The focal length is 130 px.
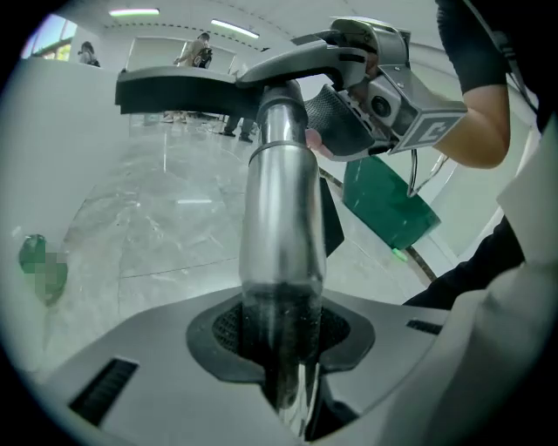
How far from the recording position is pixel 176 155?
0.796 meters

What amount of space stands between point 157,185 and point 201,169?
332mm

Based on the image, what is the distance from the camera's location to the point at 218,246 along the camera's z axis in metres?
0.428

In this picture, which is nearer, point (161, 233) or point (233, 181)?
point (161, 233)

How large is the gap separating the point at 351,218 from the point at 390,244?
0.469 m

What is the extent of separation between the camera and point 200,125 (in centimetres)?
211.5

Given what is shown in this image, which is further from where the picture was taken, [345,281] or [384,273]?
[384,273]

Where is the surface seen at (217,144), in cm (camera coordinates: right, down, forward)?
(-70.3, -89.6, 135.8)

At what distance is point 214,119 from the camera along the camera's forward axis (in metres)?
3.390

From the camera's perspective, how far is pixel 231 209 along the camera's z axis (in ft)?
1.960

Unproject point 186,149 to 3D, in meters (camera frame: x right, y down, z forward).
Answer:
(-0.796, -0.618, 0.939)

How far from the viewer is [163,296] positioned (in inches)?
9.48

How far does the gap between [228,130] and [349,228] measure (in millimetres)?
2353

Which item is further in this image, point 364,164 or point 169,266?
point 364,164

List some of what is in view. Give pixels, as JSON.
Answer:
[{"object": "wand", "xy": [282, 210]}]

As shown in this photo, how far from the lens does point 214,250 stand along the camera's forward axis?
408 millimetres

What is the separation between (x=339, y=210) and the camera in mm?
1157

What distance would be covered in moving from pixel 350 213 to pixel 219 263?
4.154 ft
